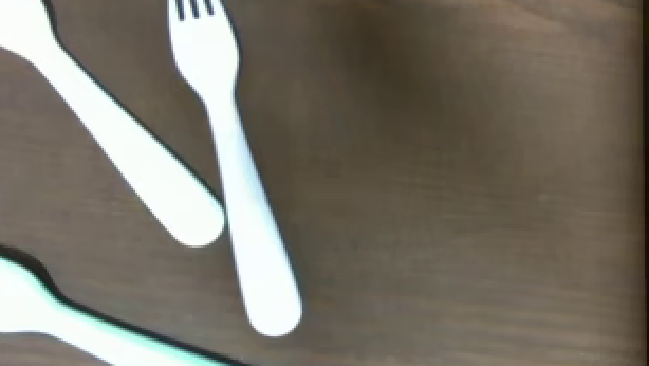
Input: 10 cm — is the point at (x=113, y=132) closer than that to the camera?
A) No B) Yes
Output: A
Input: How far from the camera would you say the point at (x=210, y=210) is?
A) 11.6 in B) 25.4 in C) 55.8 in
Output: A
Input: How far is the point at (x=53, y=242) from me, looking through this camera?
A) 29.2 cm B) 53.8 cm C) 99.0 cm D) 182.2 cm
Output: A
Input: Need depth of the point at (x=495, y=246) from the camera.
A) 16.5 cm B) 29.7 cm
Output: B
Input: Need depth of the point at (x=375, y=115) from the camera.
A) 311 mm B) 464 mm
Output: A
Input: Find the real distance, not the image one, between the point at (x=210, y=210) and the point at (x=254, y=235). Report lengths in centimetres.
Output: 2.1 cm
